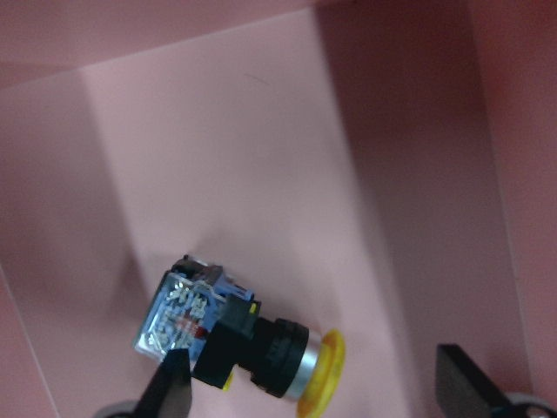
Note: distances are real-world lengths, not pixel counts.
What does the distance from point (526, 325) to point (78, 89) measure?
219 millimetres

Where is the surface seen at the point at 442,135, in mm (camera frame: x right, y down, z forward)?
(69, -32, 170)

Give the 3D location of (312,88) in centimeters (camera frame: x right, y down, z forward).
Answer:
(1.3, -5.0, 16.6)

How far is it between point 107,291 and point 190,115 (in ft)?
0.277

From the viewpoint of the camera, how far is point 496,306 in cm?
18.1

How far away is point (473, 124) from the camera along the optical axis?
0.170 m

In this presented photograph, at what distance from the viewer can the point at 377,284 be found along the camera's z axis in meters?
0.179

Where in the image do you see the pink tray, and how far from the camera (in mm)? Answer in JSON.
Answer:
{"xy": [218, 148], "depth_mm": 169}

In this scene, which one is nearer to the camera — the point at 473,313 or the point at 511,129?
the point at 511,129

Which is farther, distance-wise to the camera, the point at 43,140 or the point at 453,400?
the point at 43,140

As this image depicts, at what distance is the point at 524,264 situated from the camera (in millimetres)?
175

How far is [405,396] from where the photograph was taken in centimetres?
18.7

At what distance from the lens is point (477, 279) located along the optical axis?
7.07 inches

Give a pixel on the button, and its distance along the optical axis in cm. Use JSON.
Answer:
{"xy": [244, 340], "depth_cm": 15.1}

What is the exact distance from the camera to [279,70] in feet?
0.540

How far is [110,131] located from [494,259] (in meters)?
0.174

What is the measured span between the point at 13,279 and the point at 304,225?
0.128 meters

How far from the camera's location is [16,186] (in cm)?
16.9

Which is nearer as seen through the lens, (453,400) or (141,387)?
(453,400)
